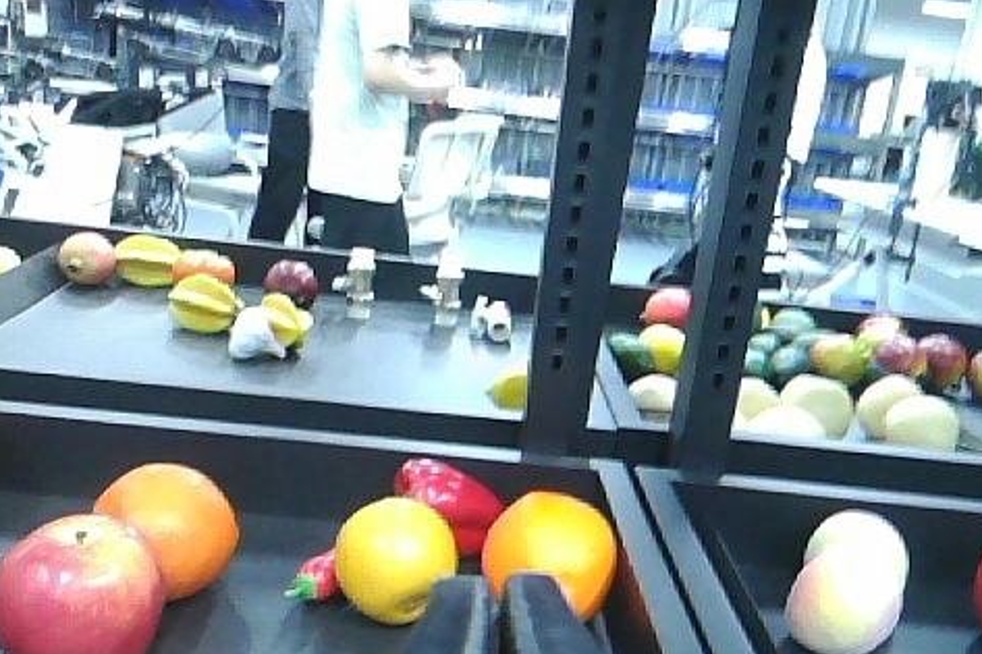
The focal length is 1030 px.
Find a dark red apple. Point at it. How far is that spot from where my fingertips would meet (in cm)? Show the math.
Where the fingertips would meet: pixel (496, 653), depth ≈ 12.0 cm
Dark red apple: pixel (86, 256), depth ≈ 145.2 cm
Ahead = object depth - fingertip depth = 145.2 - 12.0 = 133.2 cm
Right of the fingertips ≈ -57.5 cm
Down from the fingertips ≈ -22.8 cm
Distance = sqrt(ahead^2 + right^2 + down^2) = sqrt(133.2^2 + (-57.5)^2 + (-22.8)^2) = 146.9 cm
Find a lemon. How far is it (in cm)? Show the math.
Location: (395, 547)
Edge pixels: (356, 605), (429, 507)
Size in pixels = sqrt((429 - 356)^2 + (605 - 507)^2) = 122 px
True size ≈ 8.1 cm
Depth = focal length * true size / size in pixels = 1030 * 8.1 / 122 = 68.4 cm
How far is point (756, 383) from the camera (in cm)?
115.2
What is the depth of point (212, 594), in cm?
71.8
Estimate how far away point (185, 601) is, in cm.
70.5
